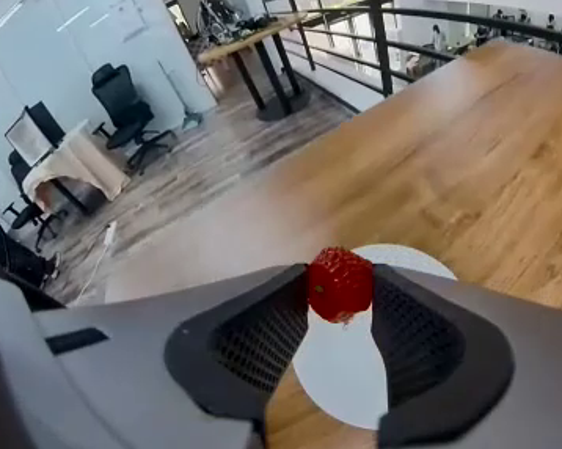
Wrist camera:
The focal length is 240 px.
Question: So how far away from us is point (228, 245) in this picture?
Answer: 41 centimetres

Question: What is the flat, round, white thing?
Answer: It looks like a white plate or disc.

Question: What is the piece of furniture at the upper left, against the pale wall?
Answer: It is a black office chair.

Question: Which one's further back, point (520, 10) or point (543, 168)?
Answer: point (520, 10)

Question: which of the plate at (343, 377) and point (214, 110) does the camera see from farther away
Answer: point (214, 110)

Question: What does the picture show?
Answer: A gripper holds a red, bumpy object above a white disc on a wooden table, with an office in the background.

